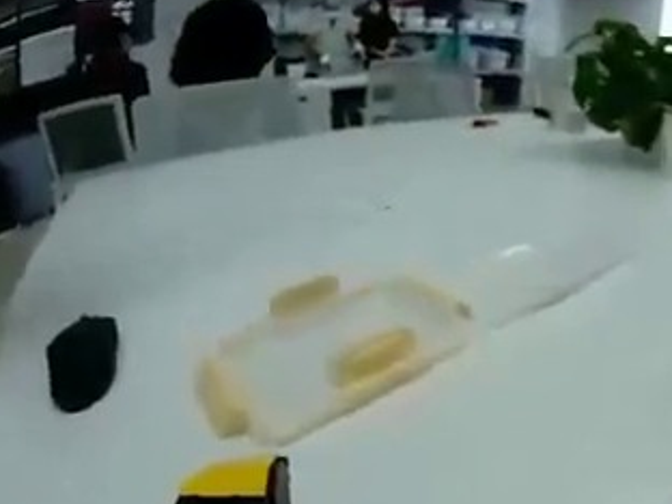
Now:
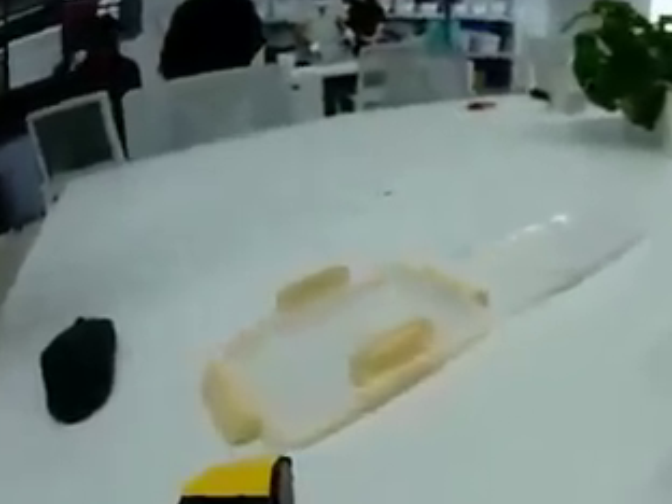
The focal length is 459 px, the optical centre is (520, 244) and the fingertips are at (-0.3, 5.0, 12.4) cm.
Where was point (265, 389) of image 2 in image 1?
[256, 387]
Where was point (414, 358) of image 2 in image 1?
[394, 364]
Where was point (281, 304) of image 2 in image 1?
[274, 309]
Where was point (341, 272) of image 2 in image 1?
[331, 281]
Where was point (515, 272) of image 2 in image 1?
[500, 287]
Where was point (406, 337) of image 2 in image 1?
[387, 344]
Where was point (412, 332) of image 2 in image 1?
[394, 340]
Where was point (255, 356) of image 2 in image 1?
[247, 356]
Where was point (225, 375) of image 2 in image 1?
[218, 373]
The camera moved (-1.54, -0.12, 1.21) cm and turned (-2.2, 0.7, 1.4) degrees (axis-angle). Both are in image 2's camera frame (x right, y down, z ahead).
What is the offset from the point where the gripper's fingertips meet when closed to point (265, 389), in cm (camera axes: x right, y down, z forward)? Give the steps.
Match in image 1: (256, 387)
Lens distortion: too large to triangulate
Depth by eye ≈ 23.3 cm
Right of the camera ≈ -15.2 cm
Down from the camera ≈ 8.7 cm
Offset = (right, down, depth) - fingertips = (-15.2, 8.7, 23.3) - (-0.3, 5.0, 12.4) = (-14.9, 3.7, 10.9) cm
Between the fingers? no
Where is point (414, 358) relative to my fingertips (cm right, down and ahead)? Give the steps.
Match in image 1: (394, 364)
Lens distortion: too large to triangulate
Depth by eye ≈ 25.3 cm
Right of the camera ≈ -6.1 cm
Down from the camera ≈ 6.6 cm
Offset = (right, down, depth) - fingertips = (-6.1, 6.6, 25.3) - (-0.3, 5.0, 12.4) = (-5.8, 1.6, 12.9) cm
Between the fingers? no
